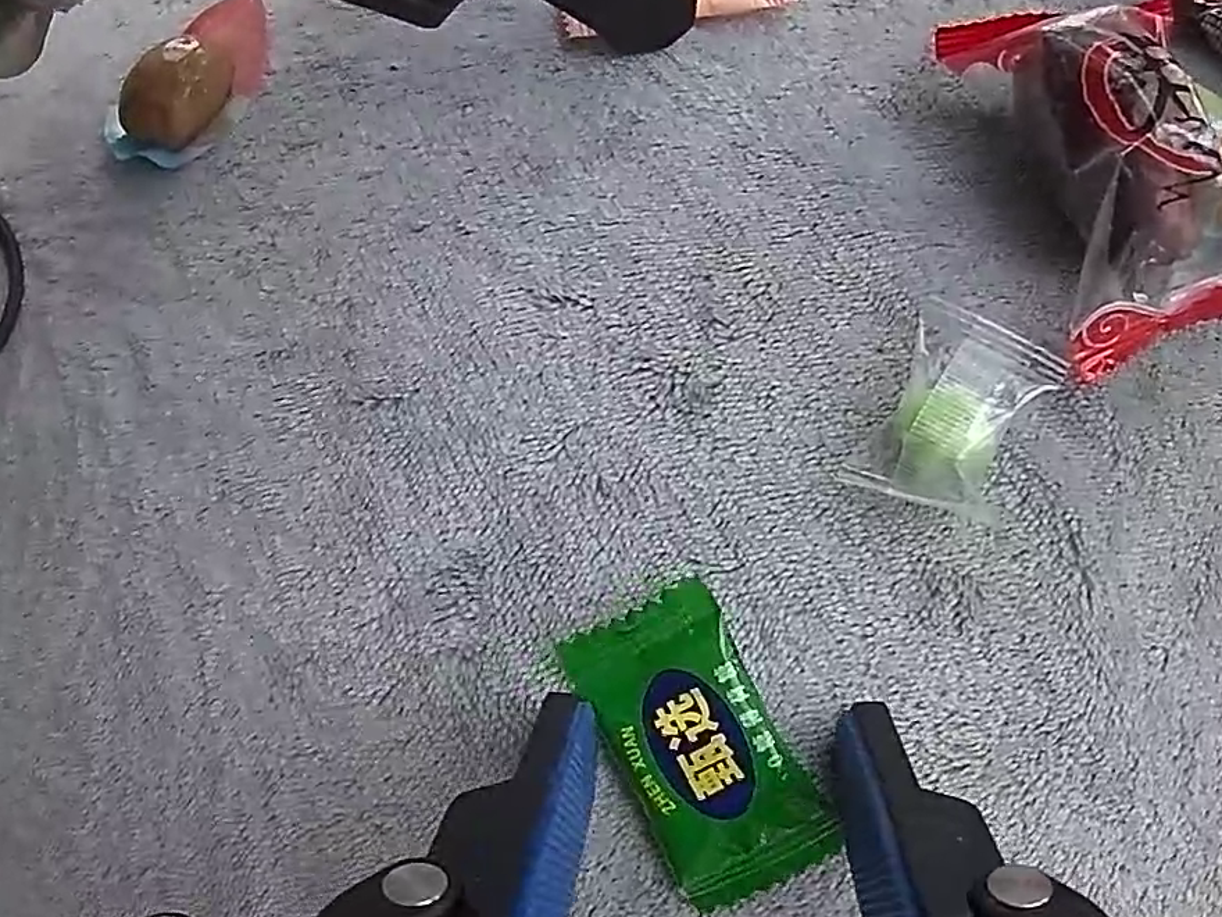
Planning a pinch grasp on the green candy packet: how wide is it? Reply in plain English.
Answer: My estimate is 0.9 in.
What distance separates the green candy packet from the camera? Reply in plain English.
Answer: Around 4.7 in.
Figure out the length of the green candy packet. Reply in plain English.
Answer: It comes to about 1.8 in.
